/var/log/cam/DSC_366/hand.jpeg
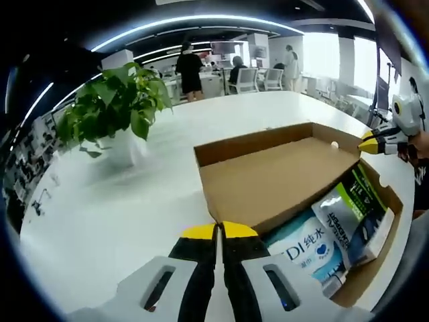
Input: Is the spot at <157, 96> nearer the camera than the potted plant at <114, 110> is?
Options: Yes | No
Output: No
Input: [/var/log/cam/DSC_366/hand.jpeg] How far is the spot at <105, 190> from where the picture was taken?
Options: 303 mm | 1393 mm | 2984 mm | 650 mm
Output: 303 mm
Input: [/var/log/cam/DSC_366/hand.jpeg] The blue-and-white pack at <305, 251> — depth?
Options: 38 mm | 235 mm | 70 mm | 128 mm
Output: 128 mm
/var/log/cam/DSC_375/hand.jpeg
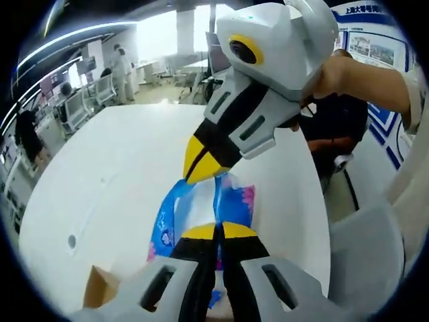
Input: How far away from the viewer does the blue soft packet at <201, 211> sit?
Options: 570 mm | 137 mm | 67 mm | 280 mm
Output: 137 mm
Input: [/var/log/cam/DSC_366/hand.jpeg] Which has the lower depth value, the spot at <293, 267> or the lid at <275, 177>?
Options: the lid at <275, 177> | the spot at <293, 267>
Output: the spot at <293, 267>
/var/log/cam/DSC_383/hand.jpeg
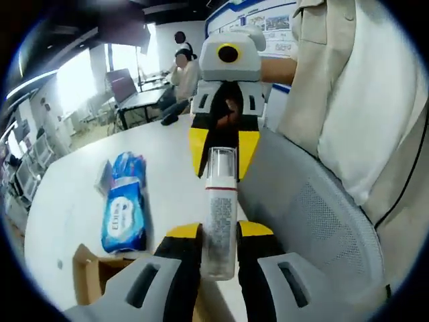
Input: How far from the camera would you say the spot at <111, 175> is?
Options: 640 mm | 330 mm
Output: 330 mm
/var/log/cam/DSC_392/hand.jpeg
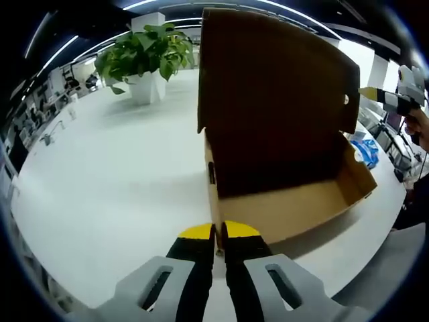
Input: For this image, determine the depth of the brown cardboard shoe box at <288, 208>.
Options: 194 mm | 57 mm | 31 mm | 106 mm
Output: 194 mm
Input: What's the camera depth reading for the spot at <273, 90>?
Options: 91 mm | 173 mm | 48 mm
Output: 173 mm
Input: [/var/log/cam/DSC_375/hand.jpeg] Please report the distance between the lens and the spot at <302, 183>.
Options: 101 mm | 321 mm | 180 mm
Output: 321 mm
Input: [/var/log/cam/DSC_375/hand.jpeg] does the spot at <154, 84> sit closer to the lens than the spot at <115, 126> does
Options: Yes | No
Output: No
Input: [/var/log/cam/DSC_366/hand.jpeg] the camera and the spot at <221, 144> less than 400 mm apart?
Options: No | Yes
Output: Yes
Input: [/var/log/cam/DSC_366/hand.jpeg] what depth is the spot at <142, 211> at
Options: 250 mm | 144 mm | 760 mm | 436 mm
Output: 250 mm
